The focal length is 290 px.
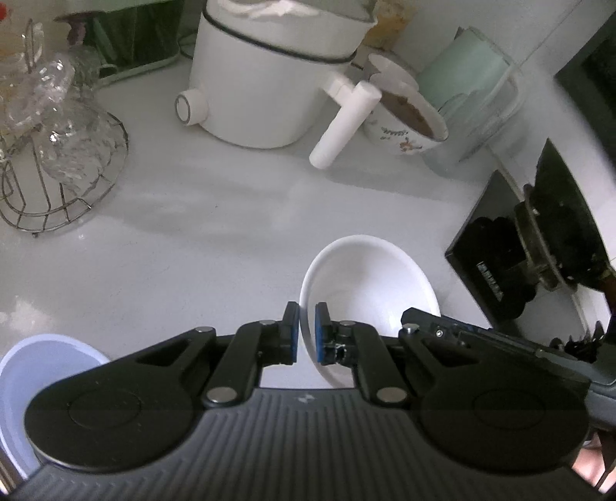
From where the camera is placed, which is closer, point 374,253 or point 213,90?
point 374,253

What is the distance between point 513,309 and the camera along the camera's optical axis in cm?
38.4

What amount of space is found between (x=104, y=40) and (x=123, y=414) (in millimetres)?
386

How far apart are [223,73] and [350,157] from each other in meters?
0.211

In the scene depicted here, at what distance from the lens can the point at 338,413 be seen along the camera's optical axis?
5.4 cm

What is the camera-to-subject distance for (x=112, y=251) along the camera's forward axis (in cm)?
20.6

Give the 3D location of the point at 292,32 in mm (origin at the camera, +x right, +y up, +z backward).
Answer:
(-13, 167, -188)

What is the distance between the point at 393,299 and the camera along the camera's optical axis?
21.3 cm

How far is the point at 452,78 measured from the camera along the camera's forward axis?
439 mm

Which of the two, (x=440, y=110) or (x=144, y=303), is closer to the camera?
(x=144, y=303)

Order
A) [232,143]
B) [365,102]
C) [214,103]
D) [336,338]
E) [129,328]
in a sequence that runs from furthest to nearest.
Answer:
[232,143], [214,103], [365,102], [129,328], [336,338]

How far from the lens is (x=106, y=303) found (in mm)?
186

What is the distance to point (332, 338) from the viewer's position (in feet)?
0.361

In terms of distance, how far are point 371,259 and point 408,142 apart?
9.51 inches

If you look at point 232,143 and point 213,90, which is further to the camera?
point 232,143

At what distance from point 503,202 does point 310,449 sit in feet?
2.222

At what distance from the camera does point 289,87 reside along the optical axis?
242 mm

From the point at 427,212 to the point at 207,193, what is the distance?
0.305 meters

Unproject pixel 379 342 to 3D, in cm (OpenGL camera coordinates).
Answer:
(2.4, -3.4, -9.1)

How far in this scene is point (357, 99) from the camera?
0.236 meters

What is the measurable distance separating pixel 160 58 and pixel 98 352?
37.9 cm

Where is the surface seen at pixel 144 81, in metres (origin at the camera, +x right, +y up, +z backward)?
(-0.220, 0.215, -0.301)

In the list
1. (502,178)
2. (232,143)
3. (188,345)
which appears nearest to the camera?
(188,345)
